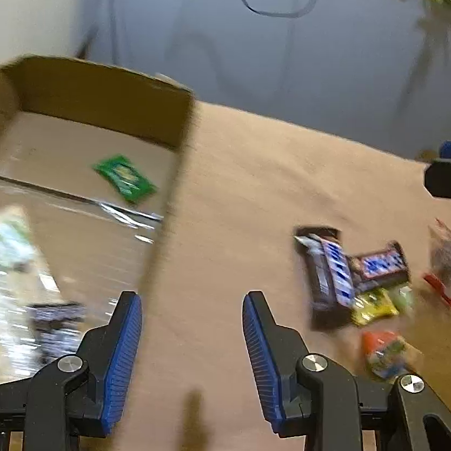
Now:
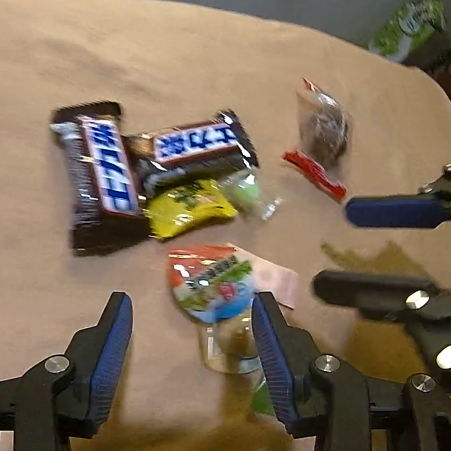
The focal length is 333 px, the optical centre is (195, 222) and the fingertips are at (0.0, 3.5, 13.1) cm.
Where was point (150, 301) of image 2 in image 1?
[348, 362]
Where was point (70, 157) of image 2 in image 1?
[315, 264]
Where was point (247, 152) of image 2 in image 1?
[407, 273]
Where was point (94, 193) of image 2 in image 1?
[331, 291]
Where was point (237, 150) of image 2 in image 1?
[404, 272]
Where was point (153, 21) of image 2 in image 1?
[343, 159]
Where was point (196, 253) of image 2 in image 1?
[376, 336]
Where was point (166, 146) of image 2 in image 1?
[368, 266]
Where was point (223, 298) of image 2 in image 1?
[392, 364]
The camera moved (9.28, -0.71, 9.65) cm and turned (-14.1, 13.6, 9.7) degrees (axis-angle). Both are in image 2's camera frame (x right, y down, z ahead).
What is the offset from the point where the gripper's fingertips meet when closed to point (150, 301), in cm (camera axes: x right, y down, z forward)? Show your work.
In image 1: (348, 362)
Lens distortion: too large to triangulate
Estimated depth ≈ 15.7 cm
Right of the camera = (x - centre x) · depth / focal length = (150 - 195) · 15.7 / 333 = -2.1 cm
Down from the camera = (y - centre y) · depth / focal length = (301 - 222) · 15.7 / 333 = 3.7 cm
Offset = (right, down, depth) - fingertips = (-2.1, 3.7, 15.7) - (0.0, 3.5, 13.1) = (-2.1, 0.2, 2.6) cm
If I closed now, would that point be between the fingertips? no
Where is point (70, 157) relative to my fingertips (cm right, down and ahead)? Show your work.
In image 1: (315, 264)
Lens distortion: too large to triangulate
Estimated depth ≈ 15.2 cm
Right of the camera ≈ -6.1 cm
Down from the camera ≈ -3.1 cm
Offset = (right, down, depth) - fingertips = (-6.1, -3.1, 15.2) - (0.0, 3.5, 13.1) = (-6.1, -6.6, 2.1) cm
If I closed now, would that point be between the fingertips? no
